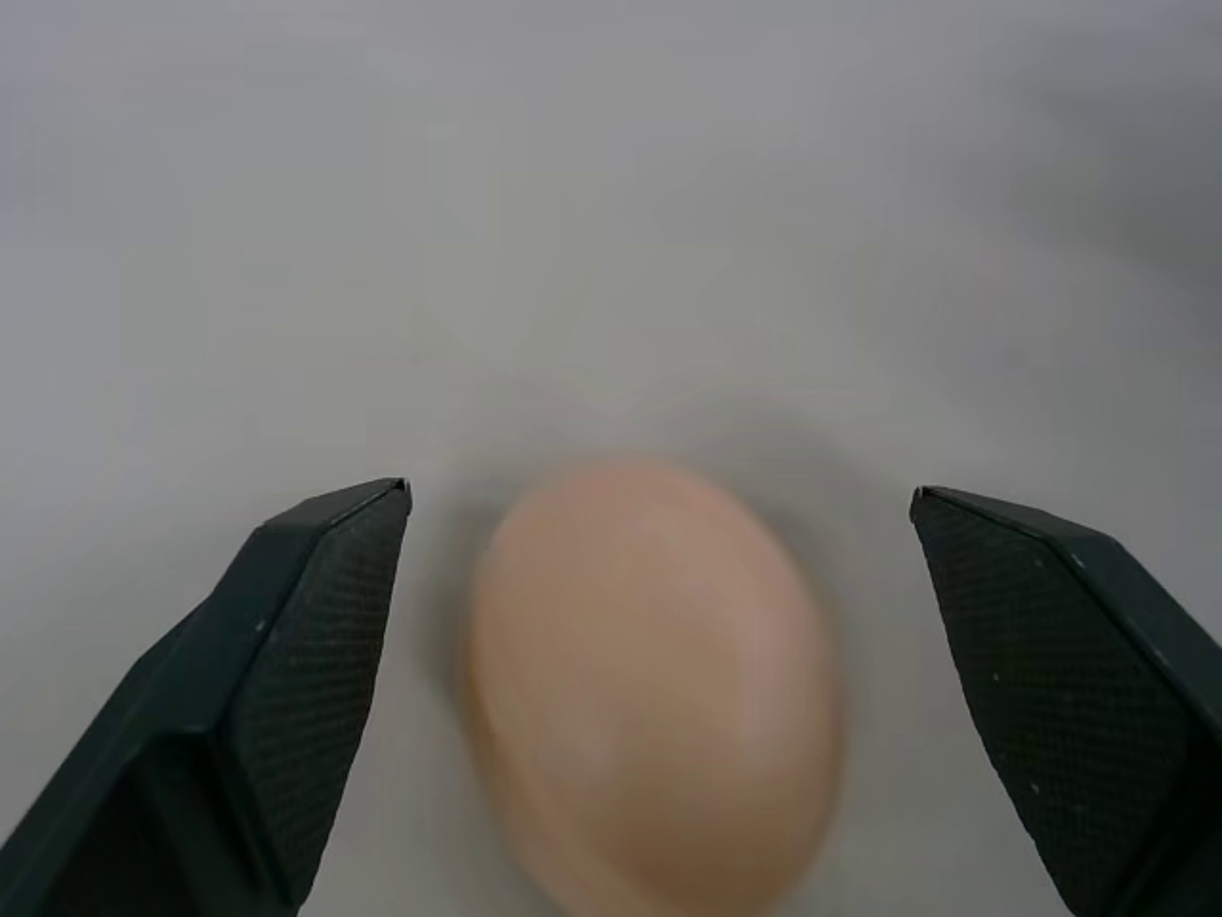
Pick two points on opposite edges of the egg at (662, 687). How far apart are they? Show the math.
Real size ~ 4.5 cm
Edge pixels: (466, 687), (839, 687)
Apparent size = 839 - 466 = 373 px
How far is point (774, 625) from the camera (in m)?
0.084
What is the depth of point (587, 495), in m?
0.092
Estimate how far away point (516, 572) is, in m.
0.086
